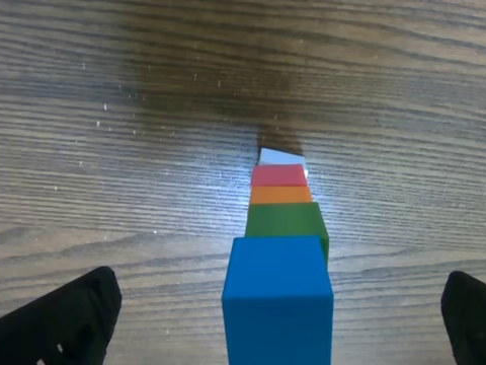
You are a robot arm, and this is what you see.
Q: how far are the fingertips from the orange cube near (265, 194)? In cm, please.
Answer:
Approximately 4.7 cm
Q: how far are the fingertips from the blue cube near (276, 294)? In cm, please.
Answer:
Approximately 1.7 cm
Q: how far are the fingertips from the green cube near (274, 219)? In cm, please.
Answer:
Approximately 2.5 cm
